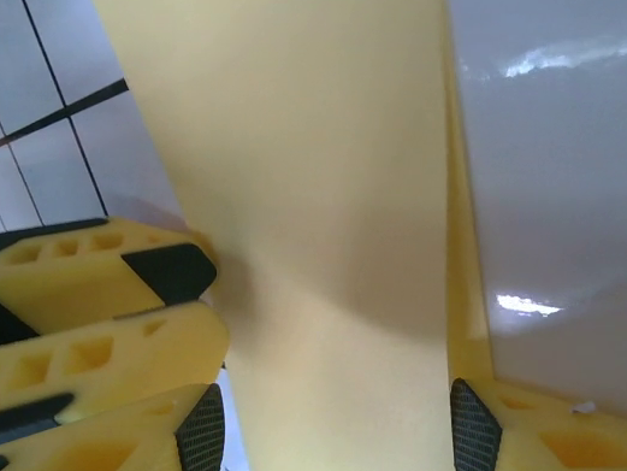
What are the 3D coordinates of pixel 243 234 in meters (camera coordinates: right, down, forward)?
(-0.019, 0.000, 0.132)

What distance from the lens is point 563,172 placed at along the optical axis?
0.068 meters

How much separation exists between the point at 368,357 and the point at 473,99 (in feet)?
0.217

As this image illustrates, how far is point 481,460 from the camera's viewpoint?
2.97 inches

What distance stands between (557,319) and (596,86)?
0.037m

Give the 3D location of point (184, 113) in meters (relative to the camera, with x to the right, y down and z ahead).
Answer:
(-0.035, -0.033, 0.130)

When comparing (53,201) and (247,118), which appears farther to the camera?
(53,201)

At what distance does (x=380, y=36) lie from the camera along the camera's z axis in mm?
80

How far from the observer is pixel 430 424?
10.9 cm

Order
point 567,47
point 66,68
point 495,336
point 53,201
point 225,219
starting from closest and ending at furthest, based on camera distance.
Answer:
point 567,47
point 495,336
point 225,219
point 66,68
point 53,201

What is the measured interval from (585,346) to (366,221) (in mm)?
45

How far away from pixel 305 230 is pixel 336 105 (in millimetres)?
33

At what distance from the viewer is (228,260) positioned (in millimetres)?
144

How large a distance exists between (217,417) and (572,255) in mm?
69

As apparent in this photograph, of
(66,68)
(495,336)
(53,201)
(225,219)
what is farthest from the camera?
(53,201)

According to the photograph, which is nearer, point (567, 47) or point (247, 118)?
point (567, 47)

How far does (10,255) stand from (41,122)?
0.096 meters

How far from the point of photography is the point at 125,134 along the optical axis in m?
0.159

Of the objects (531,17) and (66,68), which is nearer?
(531,17)

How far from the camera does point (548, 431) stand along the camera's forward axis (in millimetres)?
69

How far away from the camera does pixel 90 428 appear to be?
0.238 ft

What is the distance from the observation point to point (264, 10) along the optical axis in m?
0.096

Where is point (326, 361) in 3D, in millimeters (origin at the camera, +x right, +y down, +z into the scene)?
(4, 34, 128)
